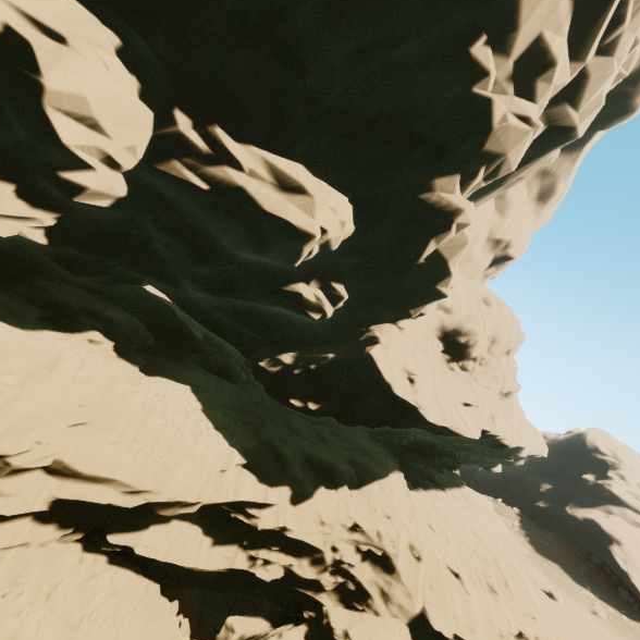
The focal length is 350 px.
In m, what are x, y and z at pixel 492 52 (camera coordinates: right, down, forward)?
(6.25, -9.69, 12.86)

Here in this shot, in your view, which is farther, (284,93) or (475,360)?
(475,360)

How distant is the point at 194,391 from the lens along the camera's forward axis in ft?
57.5

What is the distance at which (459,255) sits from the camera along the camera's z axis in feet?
57.2

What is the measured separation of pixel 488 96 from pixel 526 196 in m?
19.1

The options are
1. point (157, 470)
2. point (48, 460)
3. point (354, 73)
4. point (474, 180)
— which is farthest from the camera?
point (474, 180)

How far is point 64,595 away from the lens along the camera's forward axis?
9.38 metres

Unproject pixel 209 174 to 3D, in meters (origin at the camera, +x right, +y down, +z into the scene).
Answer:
(-3.67, -4.80, 11.50)

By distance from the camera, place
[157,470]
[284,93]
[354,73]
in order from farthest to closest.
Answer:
[354,73], [284,93], [157,470]

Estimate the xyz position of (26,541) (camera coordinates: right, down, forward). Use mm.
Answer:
(-8259, 6233, 9575)

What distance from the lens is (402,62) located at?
1309 cm

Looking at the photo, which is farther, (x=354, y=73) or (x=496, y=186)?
(x=496, y=186)

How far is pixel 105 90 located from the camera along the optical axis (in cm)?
876

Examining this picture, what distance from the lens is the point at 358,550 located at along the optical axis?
51.3 feet

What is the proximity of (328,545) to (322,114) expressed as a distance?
18043mm

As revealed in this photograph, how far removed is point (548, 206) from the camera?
31492 millimetres

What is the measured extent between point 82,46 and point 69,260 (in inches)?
294

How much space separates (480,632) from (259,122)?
22.9m

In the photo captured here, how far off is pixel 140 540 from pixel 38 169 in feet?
39.3

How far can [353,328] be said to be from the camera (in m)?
20.1

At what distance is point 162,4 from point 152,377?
14.5 metres

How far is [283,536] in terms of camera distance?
47.4 feet

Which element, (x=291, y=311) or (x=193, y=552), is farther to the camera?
(x=291, y=311)
